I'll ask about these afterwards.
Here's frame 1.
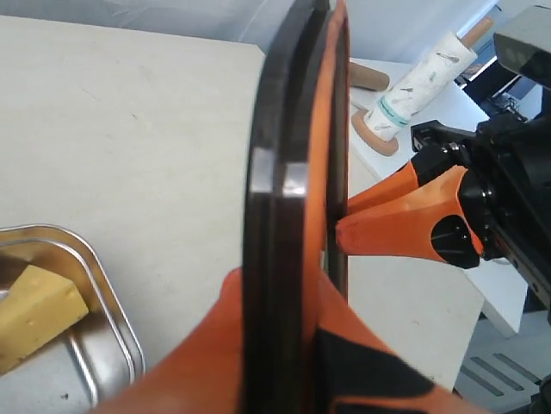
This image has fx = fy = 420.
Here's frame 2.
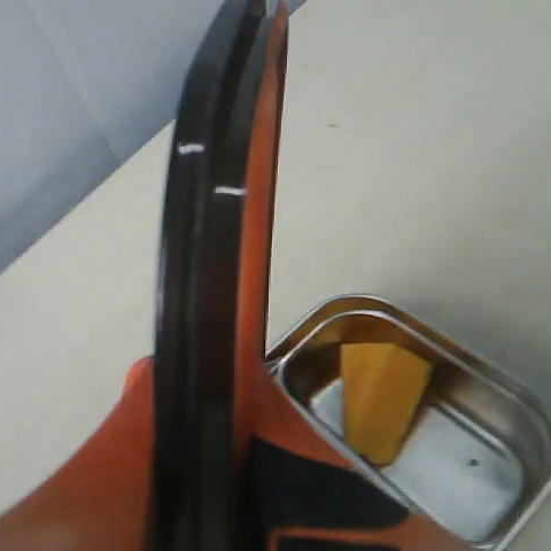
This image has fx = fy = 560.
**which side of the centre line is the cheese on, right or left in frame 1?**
left

